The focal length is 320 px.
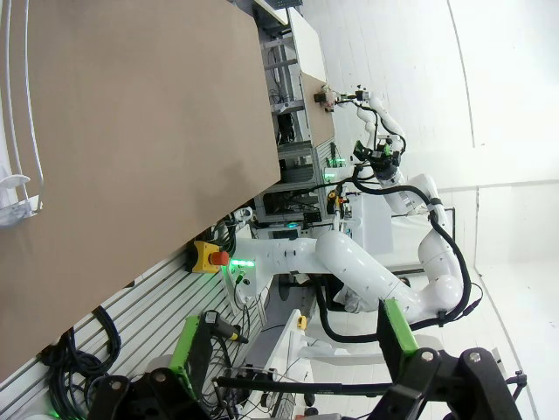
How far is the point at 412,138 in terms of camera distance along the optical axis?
380.7cm

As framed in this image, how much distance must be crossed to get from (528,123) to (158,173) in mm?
4596

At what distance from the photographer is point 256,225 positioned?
9.488ft

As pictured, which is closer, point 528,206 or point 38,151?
point 38,151

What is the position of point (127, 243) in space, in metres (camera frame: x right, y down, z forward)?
(-0.231, 0.042, 0.439)

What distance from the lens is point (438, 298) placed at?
75.1 centimetres

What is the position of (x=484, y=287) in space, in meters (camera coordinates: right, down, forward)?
(2.627, 0.925, 3.435)

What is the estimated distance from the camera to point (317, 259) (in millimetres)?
891

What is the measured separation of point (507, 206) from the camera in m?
3.55

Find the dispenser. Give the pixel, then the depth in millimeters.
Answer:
[10, 212], 243 millimeters

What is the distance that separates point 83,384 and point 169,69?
1.998 ft

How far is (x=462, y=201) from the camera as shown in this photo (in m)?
3.77

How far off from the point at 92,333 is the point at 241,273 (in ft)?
1.72

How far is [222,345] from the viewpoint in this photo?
88.6cm

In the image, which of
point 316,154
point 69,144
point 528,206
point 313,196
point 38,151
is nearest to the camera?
point 38,151

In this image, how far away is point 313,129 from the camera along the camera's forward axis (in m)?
2.40

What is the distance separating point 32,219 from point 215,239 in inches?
25.11

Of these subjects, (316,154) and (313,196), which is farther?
(313,196)
